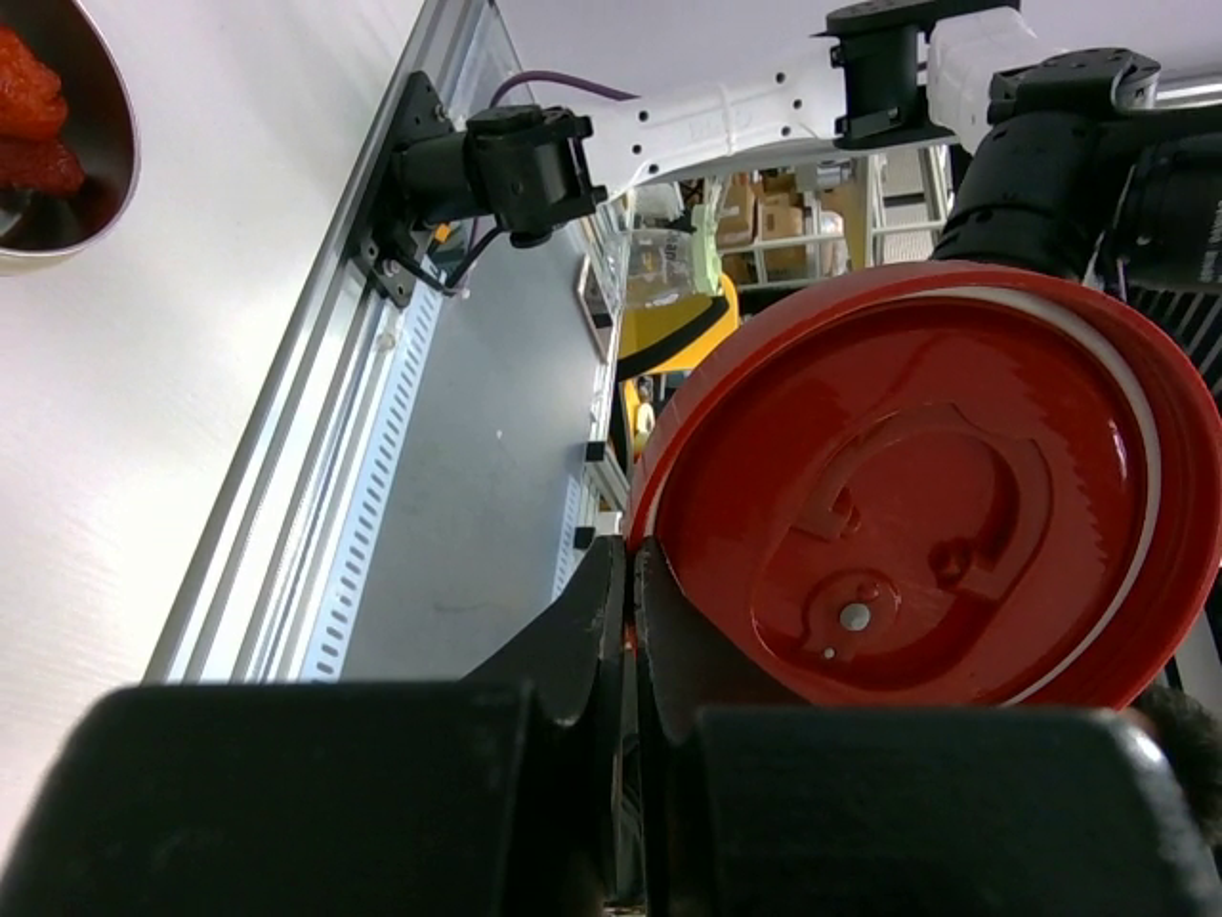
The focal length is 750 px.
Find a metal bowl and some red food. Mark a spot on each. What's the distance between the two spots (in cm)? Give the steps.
Metal bowl: pixel (44, 230), depth ≈ 27.8 cm
Red food: pixel (44, 167), depth ≈ 27.1 cm
Offset in the image plane ≈ 2.2 cm
Depth offset = 27.8 − 27.1 = 0.7 cm
Total distance = √(offset in the image plane² + depth offset²) = √(2.2² + 0.7²) = 2.3 cm
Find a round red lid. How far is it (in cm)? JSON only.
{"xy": [936, 486], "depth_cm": 14.9}
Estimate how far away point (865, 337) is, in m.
0.134
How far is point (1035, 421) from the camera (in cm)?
14.3
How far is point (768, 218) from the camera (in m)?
4.618
